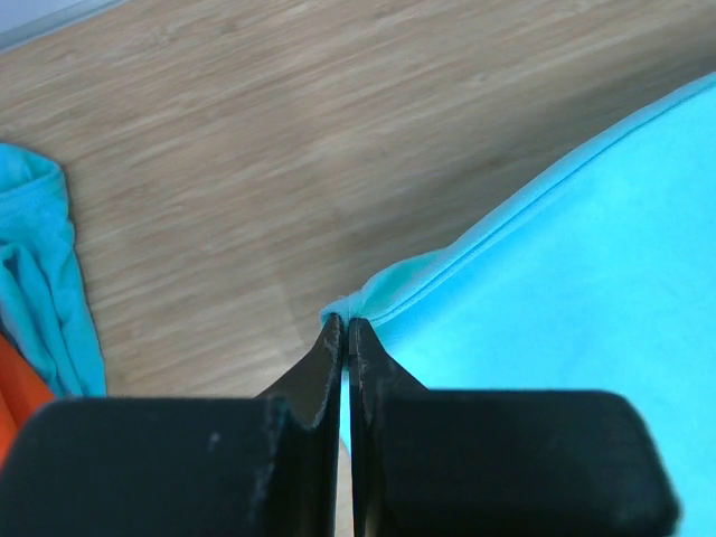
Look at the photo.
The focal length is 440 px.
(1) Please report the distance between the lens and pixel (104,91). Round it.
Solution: Relative to the camera, pixel (104,91) sits at a depth of 0.24 m.
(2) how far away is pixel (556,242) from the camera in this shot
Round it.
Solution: From the lens, pixel (556,242) is about 0.23 m away.
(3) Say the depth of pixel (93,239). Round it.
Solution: Judging by eye, pixel (93,239) is 0.25 m from the camera.
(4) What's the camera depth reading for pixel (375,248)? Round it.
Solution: In this image, the depth of pixel (375,248) is roughly 0.25 m.
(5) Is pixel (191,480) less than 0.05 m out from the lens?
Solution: yes
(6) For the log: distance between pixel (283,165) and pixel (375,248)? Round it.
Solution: Pixel (283,165) and pixel (375,248) sit about 0.07 m from each other.
